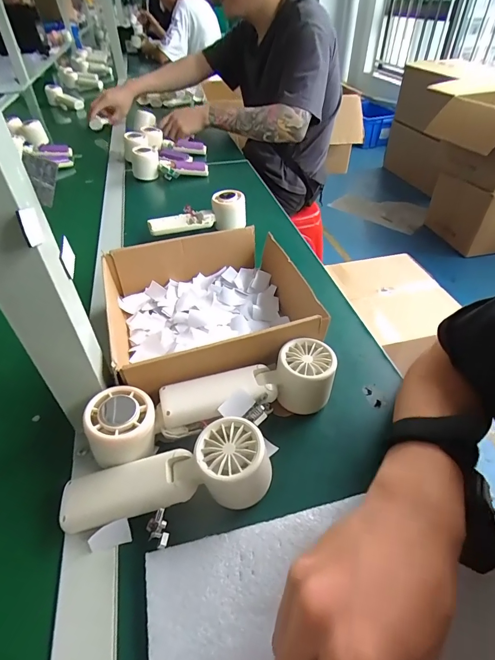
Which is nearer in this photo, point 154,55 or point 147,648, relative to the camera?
point 147,648

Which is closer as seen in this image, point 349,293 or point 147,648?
point 147,648

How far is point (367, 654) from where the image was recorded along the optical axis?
0.149 meters

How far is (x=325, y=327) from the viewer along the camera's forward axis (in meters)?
0.370

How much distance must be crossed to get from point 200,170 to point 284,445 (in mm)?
688

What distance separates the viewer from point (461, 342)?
0.280 meters

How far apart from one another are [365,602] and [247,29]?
4.695ft

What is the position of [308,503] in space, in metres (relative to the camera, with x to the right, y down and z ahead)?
(0.049, 0.141, 0.296)

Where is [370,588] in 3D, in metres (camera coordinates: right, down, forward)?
(0.056, 0.117, 0.166)

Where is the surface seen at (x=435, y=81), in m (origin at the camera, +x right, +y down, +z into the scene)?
(1.049, -1.386, 2.039)

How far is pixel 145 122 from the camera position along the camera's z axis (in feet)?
3.331

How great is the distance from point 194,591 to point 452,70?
2.831 m

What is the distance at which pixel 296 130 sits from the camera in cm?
93.1

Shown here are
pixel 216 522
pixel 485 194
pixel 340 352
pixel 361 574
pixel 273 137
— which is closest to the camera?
pixel 361 574

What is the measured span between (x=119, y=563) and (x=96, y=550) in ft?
0.069

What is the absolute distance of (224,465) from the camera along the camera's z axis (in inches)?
10.82

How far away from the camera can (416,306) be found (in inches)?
45.73

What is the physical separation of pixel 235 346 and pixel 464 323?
0.649ft

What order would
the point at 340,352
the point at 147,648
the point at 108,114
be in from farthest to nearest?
the point at 108,114
the point at 340,352
the point at 147,648

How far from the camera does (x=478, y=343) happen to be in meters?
0.265

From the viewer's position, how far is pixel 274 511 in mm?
290

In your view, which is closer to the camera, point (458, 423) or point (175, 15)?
point (458, 423)

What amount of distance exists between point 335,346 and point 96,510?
0.293 m
